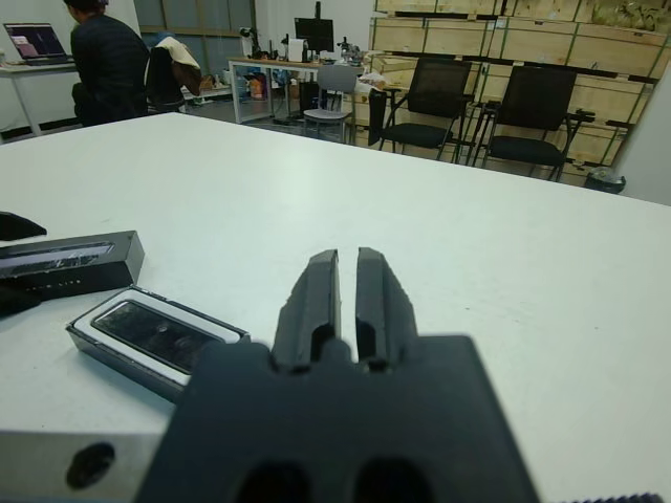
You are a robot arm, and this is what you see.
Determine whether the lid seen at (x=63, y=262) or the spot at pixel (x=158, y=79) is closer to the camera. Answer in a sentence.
In the depth comparison of the lid seen at (x=63, y=262) and the spot at pixel (x=158, y=79), the closer one is the lid seen at (x=63, y=262).

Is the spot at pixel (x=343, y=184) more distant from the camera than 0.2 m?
yes

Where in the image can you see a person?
(x=106, y=63)

